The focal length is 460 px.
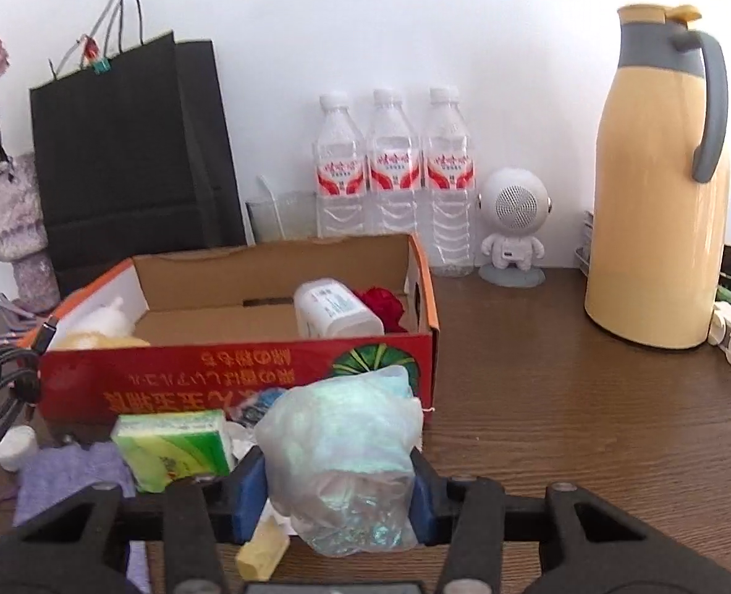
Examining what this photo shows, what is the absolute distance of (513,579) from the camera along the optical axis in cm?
17.4

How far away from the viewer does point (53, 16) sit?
489 mm

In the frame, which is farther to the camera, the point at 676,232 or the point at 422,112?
the point at 422,112

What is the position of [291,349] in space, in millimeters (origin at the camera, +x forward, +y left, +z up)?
(274, 44, -31)

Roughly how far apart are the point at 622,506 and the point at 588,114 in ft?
1.547

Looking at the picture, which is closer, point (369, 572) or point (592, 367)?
point (369, 572)

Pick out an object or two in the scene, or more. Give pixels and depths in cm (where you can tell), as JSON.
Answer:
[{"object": "green tissue pack", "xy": [176, 447], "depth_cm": 22.8}, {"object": "yellow block", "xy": [262, 552], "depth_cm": 18.4}, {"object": "crumpled clear plastic bag", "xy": [343, 459]}, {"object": "purple pouch", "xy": [71, 478], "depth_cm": 23.9}, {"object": "white bottle", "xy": [337, 311], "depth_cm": 31.3}, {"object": "red cardboard box", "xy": [235, 382], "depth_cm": 28.6}]

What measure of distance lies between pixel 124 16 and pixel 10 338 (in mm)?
471

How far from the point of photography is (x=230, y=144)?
56.1 cm

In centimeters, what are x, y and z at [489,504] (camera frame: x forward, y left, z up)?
(7.9, -2.4, -3.9)

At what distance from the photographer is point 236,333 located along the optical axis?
0.445m

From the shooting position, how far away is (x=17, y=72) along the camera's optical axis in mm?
522

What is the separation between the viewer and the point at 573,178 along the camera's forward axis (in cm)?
53.3

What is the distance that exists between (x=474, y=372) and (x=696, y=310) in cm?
22.4

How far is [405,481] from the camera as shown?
110 mm

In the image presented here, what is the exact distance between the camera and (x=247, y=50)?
511 millimetres

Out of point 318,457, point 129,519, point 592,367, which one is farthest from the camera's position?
point 592,367
